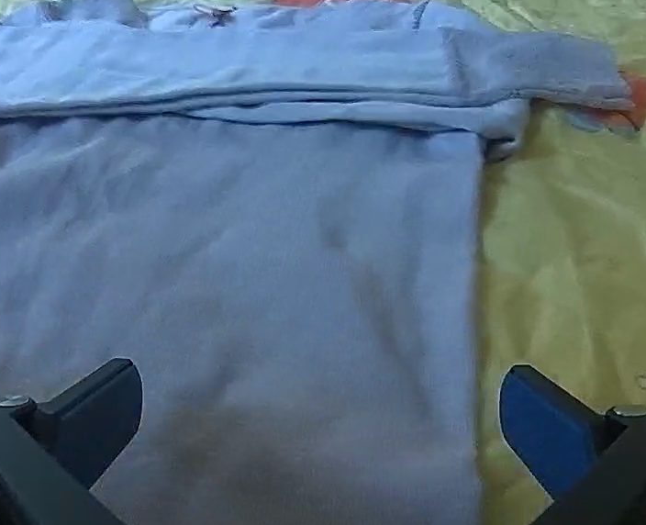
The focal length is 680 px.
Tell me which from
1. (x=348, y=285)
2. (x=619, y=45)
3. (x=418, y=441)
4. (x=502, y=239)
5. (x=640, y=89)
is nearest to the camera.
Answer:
(x=418, y=441)

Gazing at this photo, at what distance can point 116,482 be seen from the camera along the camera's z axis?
152mm

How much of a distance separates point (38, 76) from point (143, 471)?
0.838 feet

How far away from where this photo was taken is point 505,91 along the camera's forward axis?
0.999ft

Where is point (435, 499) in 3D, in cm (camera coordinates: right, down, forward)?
(2.6, 5.5, 15.0)

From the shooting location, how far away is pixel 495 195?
10.09 inches

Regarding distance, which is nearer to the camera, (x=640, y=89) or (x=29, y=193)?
(x=29, y=193)

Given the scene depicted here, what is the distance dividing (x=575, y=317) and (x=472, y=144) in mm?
97

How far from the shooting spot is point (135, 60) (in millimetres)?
351

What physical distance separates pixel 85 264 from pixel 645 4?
497 millimetres

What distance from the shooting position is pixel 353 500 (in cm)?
15.1

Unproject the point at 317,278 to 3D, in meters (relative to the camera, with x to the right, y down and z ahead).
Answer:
(-0.002, 0.005, 0.215)

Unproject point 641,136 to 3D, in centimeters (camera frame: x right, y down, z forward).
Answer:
(15.3, -5.9, 29.9)

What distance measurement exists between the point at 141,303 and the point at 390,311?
0.075 m

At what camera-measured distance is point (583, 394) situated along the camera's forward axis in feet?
0.585

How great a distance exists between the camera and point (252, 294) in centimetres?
20.8

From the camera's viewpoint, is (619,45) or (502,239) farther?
(619,45)

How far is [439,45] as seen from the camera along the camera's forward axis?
35.9 centimetres

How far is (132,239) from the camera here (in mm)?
229

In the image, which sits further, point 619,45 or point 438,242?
point 619,45

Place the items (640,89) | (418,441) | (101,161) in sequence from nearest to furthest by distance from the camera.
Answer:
1. (418,441)
2. (101,161)
3. (640,89)

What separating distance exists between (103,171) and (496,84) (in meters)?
0.183

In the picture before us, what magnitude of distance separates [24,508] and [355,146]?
0.770 ft
